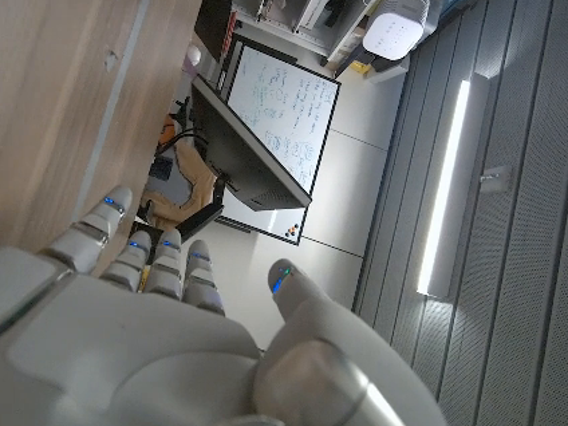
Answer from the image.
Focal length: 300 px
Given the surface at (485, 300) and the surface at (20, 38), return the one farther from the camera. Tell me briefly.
The surface at (485, 300) is deeper.
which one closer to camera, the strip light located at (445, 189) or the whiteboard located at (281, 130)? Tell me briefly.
The strip light, I think.
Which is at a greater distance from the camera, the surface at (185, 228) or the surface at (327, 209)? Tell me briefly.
The surface at (327, 209), I'd say.
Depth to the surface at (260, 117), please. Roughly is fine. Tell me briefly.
It's 7 ft away.
